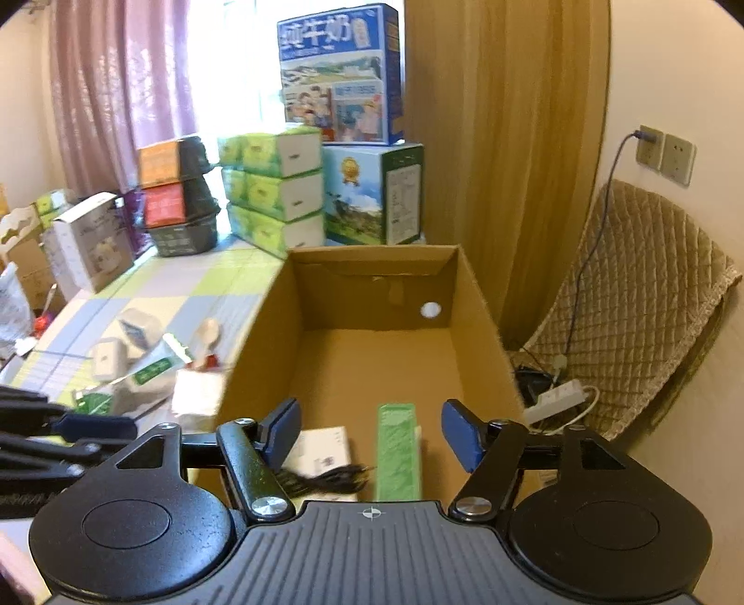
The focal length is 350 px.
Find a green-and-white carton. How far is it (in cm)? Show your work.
Position in the image: (398, 447)
Edge pixels: (376, 453), (421, 451)
Span in the image = sqrt((421 - 376)^2 + (453 - 451)^2) = 45 px
Actual span: about 3.4 cm
Distance from the camera = focal length * actual span / span in the image = 350 * 3.4 / 45 = 26.4 cm
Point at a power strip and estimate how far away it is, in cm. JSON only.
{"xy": [558, 396], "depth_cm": 66.7}
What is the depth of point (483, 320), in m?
0.313
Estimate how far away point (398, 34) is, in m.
0.477
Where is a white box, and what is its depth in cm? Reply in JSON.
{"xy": [321, 449], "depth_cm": 31.5}
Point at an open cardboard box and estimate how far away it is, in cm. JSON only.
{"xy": [479, 298], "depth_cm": 32.5}
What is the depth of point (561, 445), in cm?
7.7
